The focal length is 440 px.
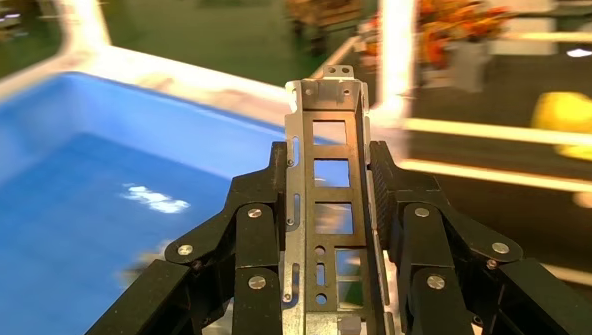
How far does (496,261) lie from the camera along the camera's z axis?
10.3cm

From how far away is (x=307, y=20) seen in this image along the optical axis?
3.63 metres

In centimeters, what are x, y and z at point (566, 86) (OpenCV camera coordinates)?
(75.7, -22.7, 118.9)

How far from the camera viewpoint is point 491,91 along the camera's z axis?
1207 millimetres

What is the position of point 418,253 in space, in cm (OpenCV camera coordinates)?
(2.9, 2.0, 10.2)

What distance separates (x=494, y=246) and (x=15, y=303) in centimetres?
36.0

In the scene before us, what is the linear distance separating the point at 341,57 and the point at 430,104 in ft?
1.35

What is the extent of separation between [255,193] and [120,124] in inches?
15.57

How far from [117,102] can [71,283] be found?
195 mm

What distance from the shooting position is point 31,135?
1.538 ft

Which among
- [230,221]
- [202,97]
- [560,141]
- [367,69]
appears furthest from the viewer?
[367,69]

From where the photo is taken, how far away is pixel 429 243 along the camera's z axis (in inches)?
4.16

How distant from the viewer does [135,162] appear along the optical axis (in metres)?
0.47

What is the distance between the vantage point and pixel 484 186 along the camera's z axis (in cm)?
144.9

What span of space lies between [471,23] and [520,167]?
1.586ft

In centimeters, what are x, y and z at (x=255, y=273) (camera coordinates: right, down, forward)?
(-0.9, 2.3, 9.7)

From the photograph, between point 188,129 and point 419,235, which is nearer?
point 419,235

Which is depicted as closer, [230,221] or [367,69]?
[230,221]

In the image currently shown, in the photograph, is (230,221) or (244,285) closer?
(244,285)

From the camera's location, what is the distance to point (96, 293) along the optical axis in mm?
345

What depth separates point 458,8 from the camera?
1.27 meters

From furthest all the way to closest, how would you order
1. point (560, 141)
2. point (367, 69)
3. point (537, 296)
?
point (367, 69) > point (560, 141) > point (537, 296)

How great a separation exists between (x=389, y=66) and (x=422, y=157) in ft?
1.96
